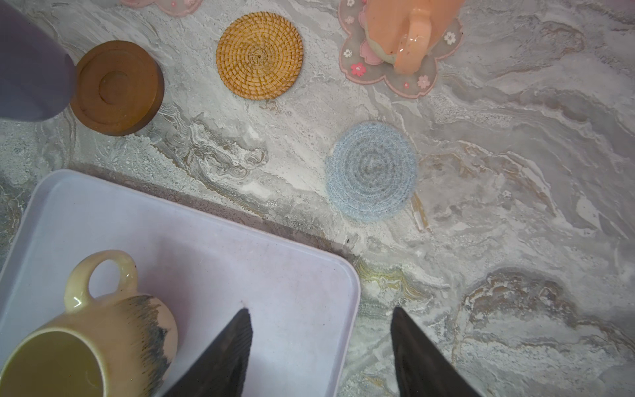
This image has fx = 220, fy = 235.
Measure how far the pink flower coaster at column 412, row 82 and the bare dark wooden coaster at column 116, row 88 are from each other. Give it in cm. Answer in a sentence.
My estimate is 36.0 centimetres.
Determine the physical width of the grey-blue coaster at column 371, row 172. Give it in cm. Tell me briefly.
Probably around 10.4 centimetres.
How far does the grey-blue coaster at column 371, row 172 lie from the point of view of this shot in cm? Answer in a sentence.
I'd estimate 25.6 centimetres.
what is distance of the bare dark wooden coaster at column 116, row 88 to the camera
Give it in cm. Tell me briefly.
27.2 centimetres, roughly.
